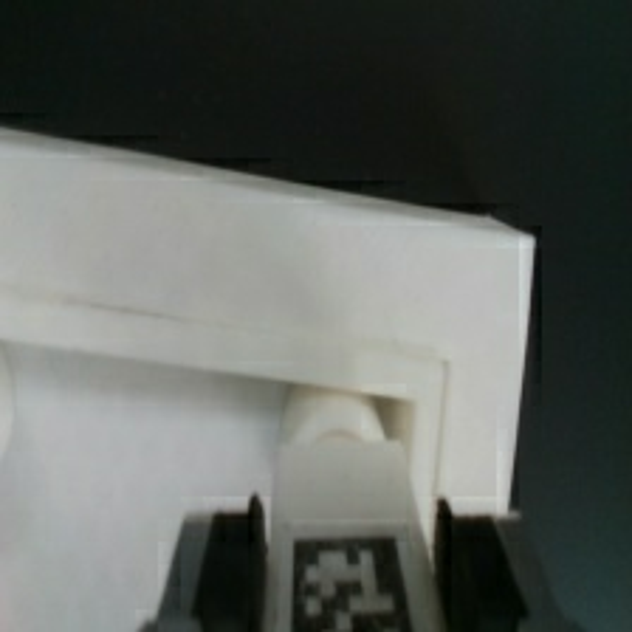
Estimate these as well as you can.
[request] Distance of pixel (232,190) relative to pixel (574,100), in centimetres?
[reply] Straight line: 10.6 centimetres.
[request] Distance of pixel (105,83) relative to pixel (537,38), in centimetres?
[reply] Straight line: 12.8 centimetres.
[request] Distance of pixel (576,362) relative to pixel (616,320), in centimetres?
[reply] Straight line: 1.5 centimetres.
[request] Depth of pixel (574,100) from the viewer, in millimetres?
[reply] The depth is 138 millimetres.
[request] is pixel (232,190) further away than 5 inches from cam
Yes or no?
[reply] no
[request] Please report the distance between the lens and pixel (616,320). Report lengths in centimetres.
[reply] Roughly 14.8 centimetres from the viewpoint.
